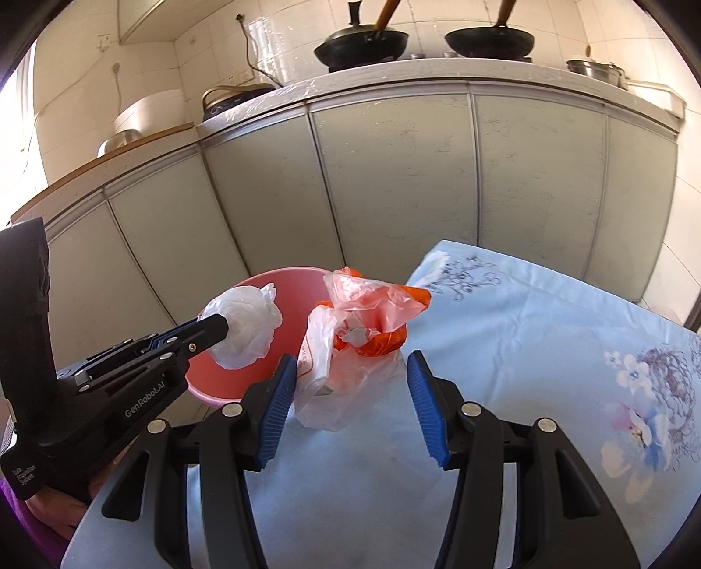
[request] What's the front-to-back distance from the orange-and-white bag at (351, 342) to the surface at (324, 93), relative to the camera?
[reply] 15.9 in.
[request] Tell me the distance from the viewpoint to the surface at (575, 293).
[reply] 8.8 in.
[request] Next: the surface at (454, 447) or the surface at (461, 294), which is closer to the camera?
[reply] The surface at (454, 447).
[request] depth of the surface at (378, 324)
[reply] 4.6 in.
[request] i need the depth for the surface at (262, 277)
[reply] 14.9 in.
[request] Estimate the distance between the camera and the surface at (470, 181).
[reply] 23.0 in.
